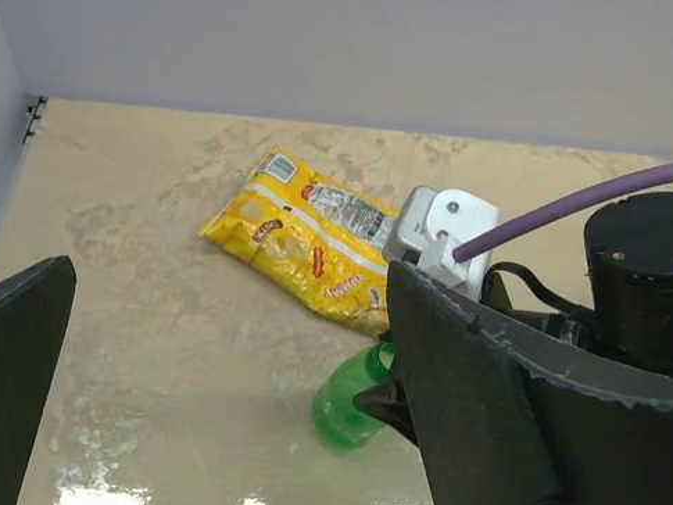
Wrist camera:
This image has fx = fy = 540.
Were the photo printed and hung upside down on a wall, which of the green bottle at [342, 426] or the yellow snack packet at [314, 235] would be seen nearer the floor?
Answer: the yellow snack packet
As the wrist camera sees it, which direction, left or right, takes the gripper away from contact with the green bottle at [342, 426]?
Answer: left
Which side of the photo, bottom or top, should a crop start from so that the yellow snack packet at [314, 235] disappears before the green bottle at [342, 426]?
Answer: top
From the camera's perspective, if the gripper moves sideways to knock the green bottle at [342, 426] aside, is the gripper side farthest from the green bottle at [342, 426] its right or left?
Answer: left
